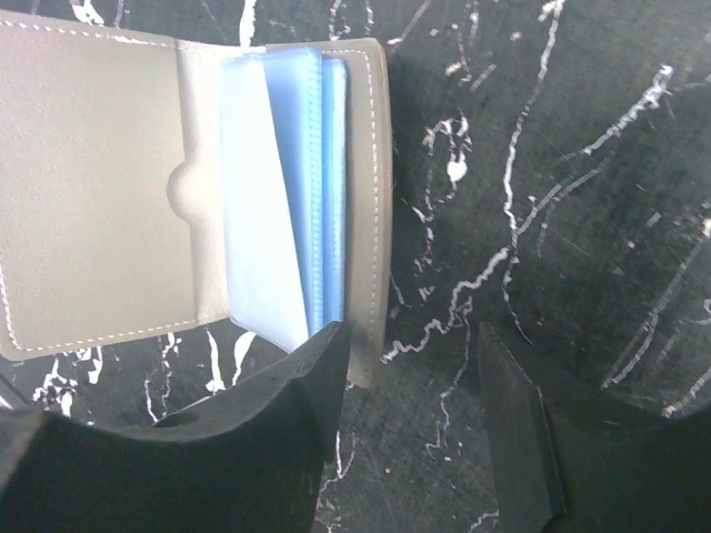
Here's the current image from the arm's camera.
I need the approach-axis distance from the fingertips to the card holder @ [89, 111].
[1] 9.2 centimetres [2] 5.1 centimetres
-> [2] 5.1 centimetres
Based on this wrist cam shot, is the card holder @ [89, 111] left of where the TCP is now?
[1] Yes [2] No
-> [1] Yes
